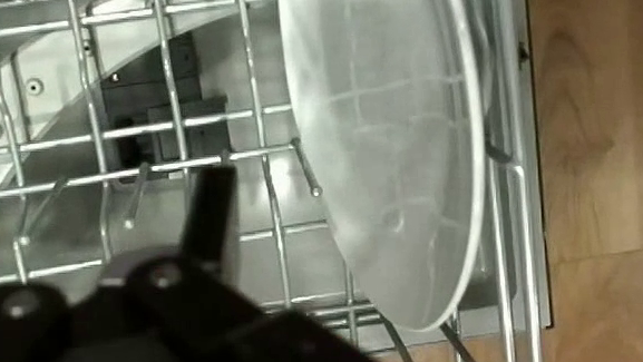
3D dist the surface at (429, 176) to the surface at (23, 194): 0.225m
depth order the surface at (389, 64) vs the surface at (257, 359) - farther: the surface at (389, 64)
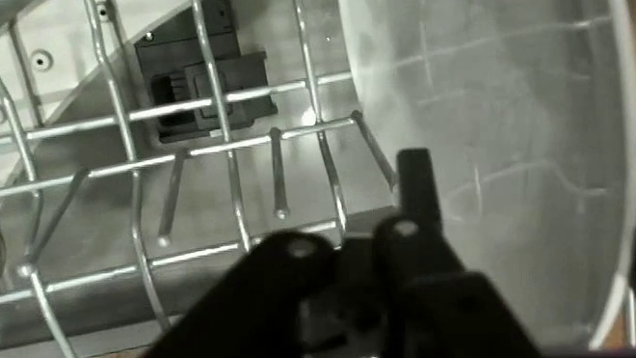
3D dist the surface at (138, 10) to the surface at (300, 324): 0.241m
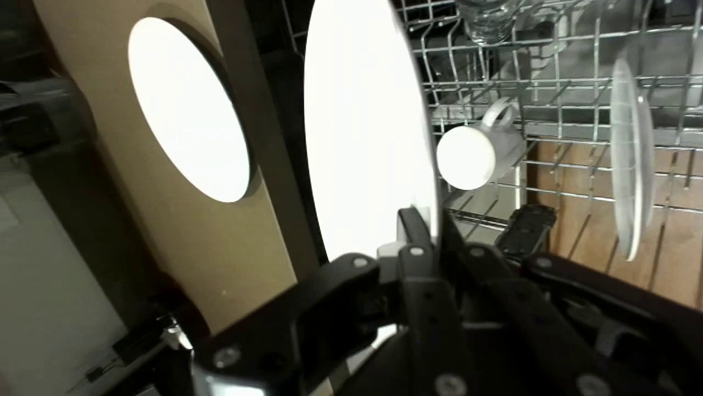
3D dist the surface at (444, 164) to the surface at (214, 131): 0.300m
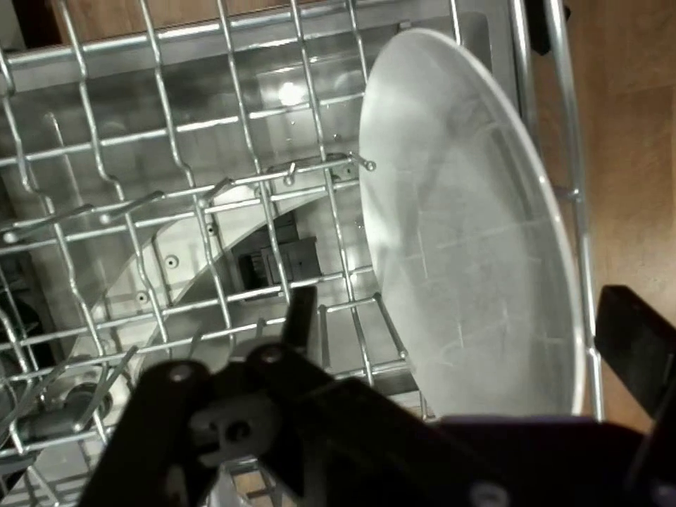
3D dist the surface at (622, 320) to the rack rail at (578, 210): 0.047m
